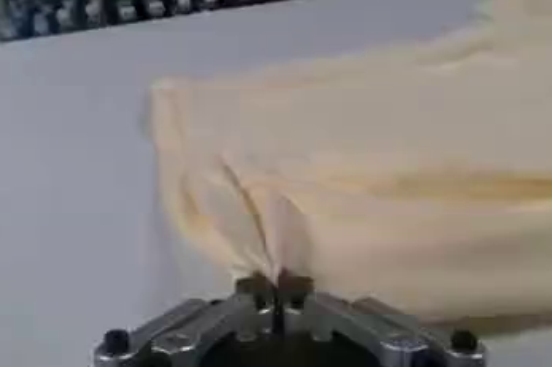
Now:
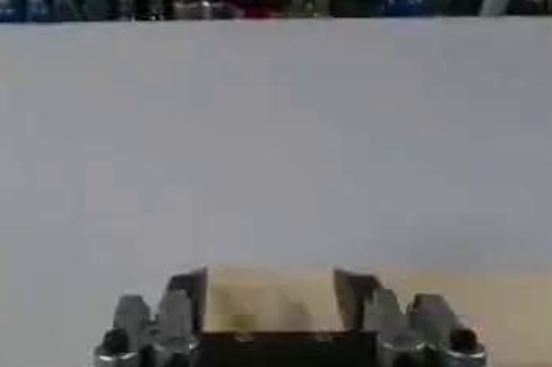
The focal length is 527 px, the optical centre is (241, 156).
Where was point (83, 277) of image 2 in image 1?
[66, 256]
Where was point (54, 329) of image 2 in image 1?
[38, 305]
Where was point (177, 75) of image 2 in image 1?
[160, 67]
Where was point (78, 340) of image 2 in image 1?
[60, 312]
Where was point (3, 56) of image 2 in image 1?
out of view
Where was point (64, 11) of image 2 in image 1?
hidden
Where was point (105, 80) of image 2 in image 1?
[91, 80]
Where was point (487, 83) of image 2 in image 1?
[474, 35]
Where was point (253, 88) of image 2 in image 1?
[235, 69]
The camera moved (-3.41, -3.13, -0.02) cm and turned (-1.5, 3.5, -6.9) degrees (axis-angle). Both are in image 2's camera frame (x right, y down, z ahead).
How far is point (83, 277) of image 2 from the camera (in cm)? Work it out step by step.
Same point in image 1: (66, 256)
Lens distortion: small
With the camera's turn undone = (66, 256) rotated by (1.5, -3.5, 6.9) degrees = (20, 220)
Shift in x = 20 - 83 = -63 px
Pixels from centre = 20 - 241 = -221 px
Depth = (focal length × move right - pixels from centre × move ahead) / shift = (527 × (-3.41) - (-221) × (-0.02)) / (-63) = (-1797.07 - 4.42) / (-63) = -1801.49 / (-63) = 28.6 cm
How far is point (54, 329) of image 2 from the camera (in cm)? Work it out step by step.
Same point in image 1: (38, 305)
Lens distortion: small
With the camera's turn undone = (38, 305) rotated by (1.5, -3.5, 6.9) degrees = (-15, 266)
Shift in x = -15 - 54 = -69 px
Pixels from centre = -15 - 241 = -256 px
Depth = (focal length × move right - pixels from centre × move ahead) / shift = (527 × (-3.41) - (-256) × (-0.02)) / (-69) = (-1797.07 - 5.12) / (-69) = -1802.19 / (-69) = 26.1 cm
